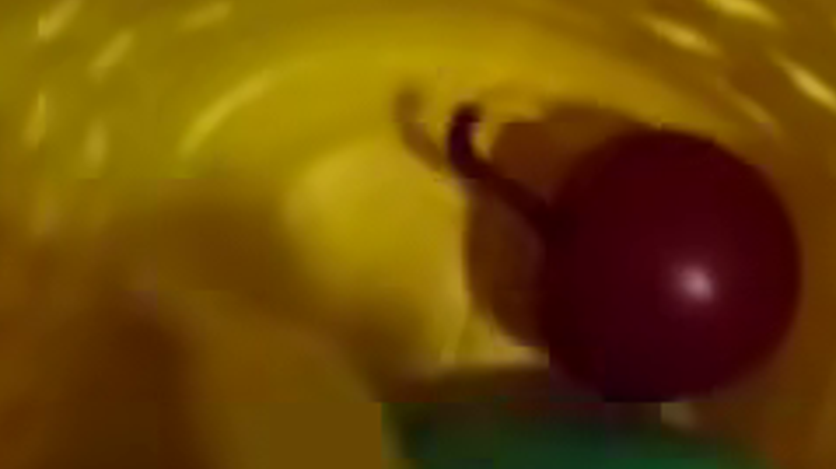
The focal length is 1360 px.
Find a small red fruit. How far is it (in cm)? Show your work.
Location: (673, 260)
Endpoints: (607, 396), (632, 121)
Size in the image = sqrt((632 - 607)^2 + (396 - 121)^2) = 276 px
Actual size ≈ 5.1 cm
Depth = focal length * actual size / size in the image = 1360 * 5.1 / 276 = 25.1 cm
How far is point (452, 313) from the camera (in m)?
0.259
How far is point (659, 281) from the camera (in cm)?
23.6
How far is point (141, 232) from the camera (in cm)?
25.4
